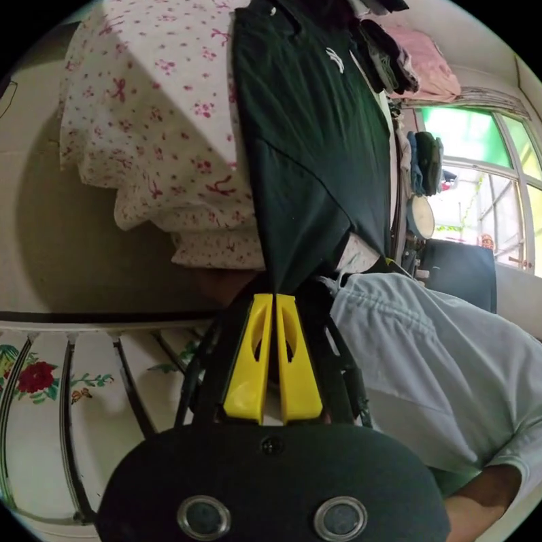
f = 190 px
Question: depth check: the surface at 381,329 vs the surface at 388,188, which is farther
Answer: The surface at 388,188.

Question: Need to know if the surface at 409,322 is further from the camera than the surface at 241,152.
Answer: Yes.

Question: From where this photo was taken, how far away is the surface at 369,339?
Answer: 21.6 cm.

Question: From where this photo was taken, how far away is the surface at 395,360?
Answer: 18.9 cm.

